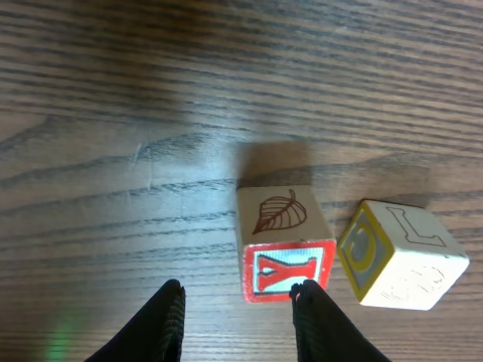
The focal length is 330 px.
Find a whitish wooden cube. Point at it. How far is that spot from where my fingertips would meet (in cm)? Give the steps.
Where the fingertips would meet: pixel (233, 297), depth ≈ 9.5 cm
Whitish wooden cube: pixel (286, 236), depth ≈ 10.3 cm
Forward = object depth - fingertip depth = 10.3 - 9.5 = 0.8 cm
Right of the fingertips ≈ 1.7 cm
Down from the fingertips ≈ -1.7 cm
Distance = sqrt(forward^2 + right^2 + down^2) = sqrt(0.8^2 + 1.7^2 + (-1.7)^2) = 2.5 cm
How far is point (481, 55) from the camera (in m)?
0.102
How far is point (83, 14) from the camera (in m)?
0.089
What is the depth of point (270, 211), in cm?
11.2
